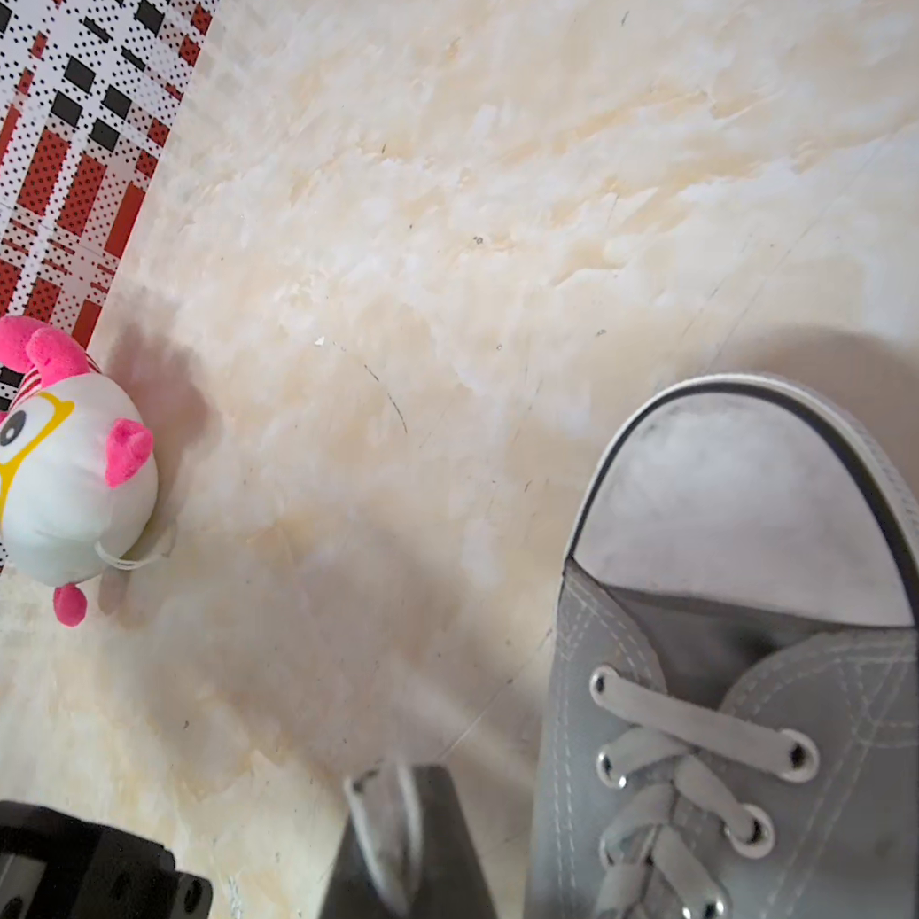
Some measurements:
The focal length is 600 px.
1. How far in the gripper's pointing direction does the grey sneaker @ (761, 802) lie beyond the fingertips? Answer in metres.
0.018 m.
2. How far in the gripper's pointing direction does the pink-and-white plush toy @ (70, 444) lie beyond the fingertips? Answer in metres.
0.243 m.
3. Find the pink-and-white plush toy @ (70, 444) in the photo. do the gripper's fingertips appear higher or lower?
In the photo, the gripper's fingertips appear lower than the pink-and-white plush toy @ (70, 444).
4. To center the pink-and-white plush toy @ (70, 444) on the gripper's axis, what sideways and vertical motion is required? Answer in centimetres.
You'd move 18.6 cm left and 4.6 cm down.
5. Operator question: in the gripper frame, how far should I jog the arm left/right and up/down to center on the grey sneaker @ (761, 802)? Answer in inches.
You'd move 2.9 in right and 0.8 in down.
